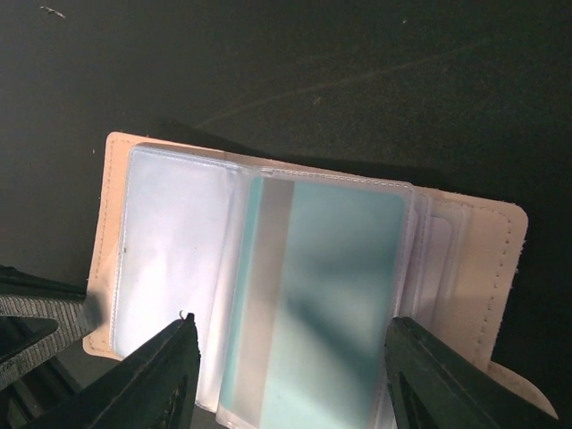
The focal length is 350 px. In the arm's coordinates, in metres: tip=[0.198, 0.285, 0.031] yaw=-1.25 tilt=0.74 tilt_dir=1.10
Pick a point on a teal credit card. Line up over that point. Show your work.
Teal credit card: at (315, 294)
Spot straight below the gripper: (310, 328)
Error right in the picture ≈ 0.002 m
Error up in the picture ≈ 0.010 m
Picture right, in the arm's axes = (cos(yaw), sin(yaw)) = (cos(-1.25), sin(-1.25)) = (0.315, -0.949)
Picture up, in the arm's axes = (-sin(yaw), cos(yaw)) = (0.949, 0.315)
Move = error right × picture right + error up × picture up = 0.002 × (0.315, -0.949) + 0.010 × (0.949, 0.315) = (0.010, 0.001) m
Goal = tip + move = (0.198, 0.285) + (0.010, 0.001) = (0.208, 0.286) m
Distance to move = √(0.010² + 0.001²) = 0.010 m
Lined up before moving (within 0.02 m)? 0.010 < 0.02, so yes
